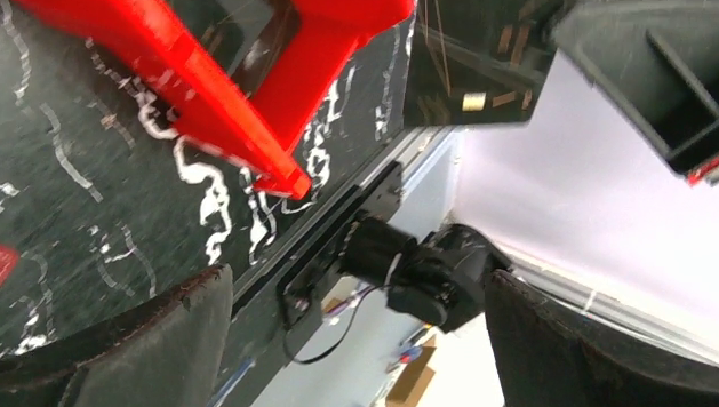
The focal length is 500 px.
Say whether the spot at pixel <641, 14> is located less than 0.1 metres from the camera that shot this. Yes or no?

No

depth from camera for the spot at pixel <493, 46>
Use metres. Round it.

0.17 metres

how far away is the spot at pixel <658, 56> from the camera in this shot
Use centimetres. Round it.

17 centimetres

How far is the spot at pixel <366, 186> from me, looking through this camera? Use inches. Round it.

19 inches

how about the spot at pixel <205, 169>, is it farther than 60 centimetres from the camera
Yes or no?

No

